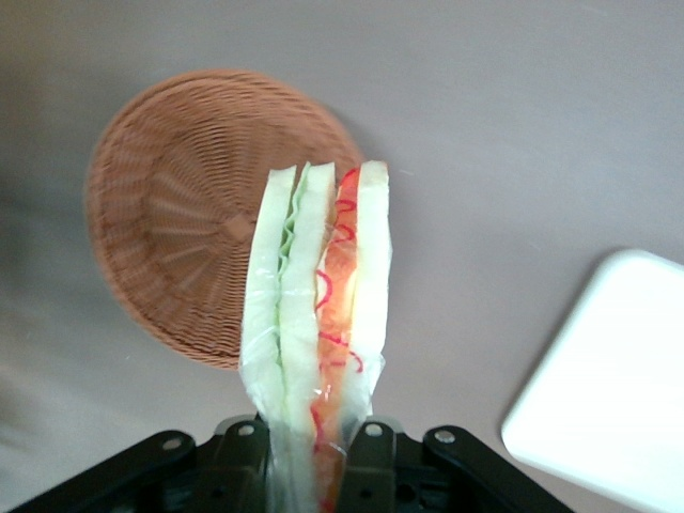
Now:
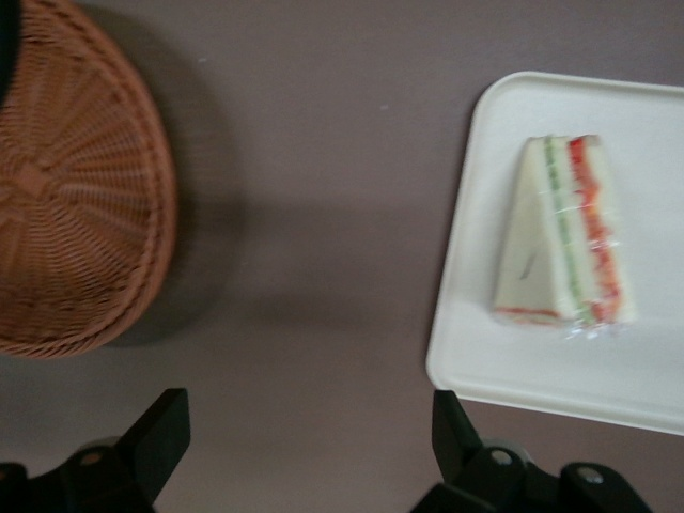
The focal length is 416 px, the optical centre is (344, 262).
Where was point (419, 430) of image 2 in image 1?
hidden
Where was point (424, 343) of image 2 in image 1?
[501, 414]
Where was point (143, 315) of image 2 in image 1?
hidden
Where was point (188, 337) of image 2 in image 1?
hidden
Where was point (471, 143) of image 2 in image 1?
[588, 290]
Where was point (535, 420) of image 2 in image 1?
[564, 484]
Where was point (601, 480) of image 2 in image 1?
on the gripper
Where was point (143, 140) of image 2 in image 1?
hidden
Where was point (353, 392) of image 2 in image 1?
hidden
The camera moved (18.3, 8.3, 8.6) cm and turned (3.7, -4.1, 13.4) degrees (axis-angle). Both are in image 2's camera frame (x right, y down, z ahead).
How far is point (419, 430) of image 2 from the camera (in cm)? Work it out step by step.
In image 1: hidden, so can't triangulate
Estimated depth ≈ 38.8 cm
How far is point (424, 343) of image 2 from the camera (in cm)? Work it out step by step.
In image 1: (501, 414)
Lens distortion: small
Corrected for the turn = (501, 414) rotated by (-3.7, 4.1, -13.4) degrees = (576, 404)
Shift in x = 576 − 424 = 152 px
Pixels from centre = 576 − 344 = 232 px
Depth = (focal length × move right − pixels from centre × move ahead) / shift = (416 × 18.3 − 232 × 8.6) / 152 = (7612.8 − 1995.2) / 152 = 5617.6 / 152 = 37.0 cm
